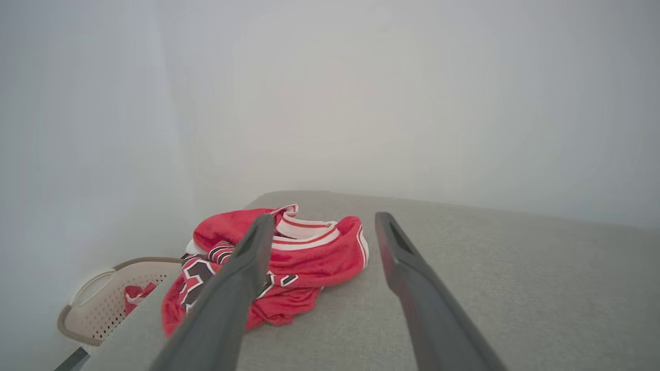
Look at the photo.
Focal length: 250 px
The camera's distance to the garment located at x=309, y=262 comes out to 251 mm.
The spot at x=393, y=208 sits 432 mm from the camera.
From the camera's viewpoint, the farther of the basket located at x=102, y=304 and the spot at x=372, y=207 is the basket located at x=102, y=304.
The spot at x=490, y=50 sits 501 mm from the camera.
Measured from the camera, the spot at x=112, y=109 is 539 mm away.
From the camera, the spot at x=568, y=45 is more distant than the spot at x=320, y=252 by 220 mm.
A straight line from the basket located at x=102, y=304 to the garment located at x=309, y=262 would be 595 mm long.
